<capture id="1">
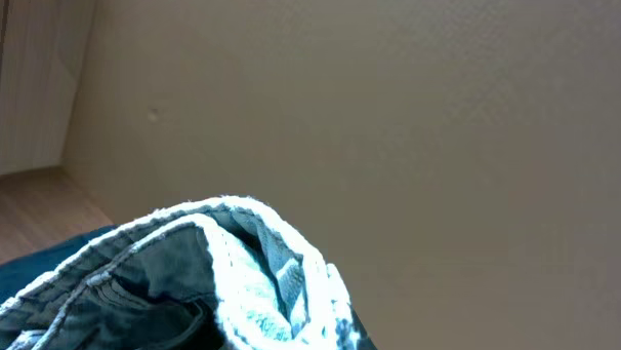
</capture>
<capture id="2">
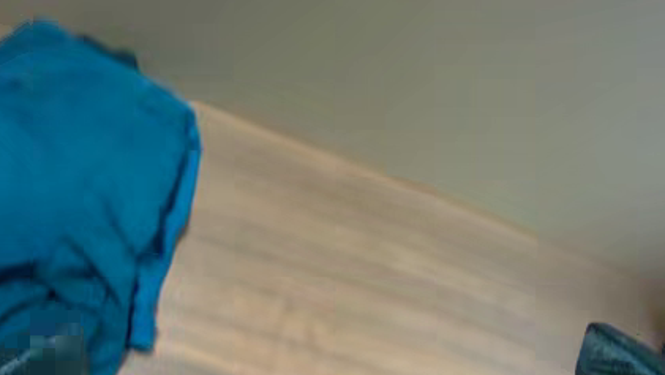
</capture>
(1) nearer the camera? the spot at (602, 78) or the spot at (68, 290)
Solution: spot at (68, 290)
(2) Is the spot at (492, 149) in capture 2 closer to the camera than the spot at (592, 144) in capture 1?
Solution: no
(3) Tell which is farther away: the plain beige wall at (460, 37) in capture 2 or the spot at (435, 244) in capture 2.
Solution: spot at (435, 244) in capture 2
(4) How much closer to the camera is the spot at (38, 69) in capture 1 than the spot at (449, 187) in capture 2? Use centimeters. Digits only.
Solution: 28.7
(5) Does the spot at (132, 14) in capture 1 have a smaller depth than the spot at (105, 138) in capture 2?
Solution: yes
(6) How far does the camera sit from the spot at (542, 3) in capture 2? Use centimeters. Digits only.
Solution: 59.2
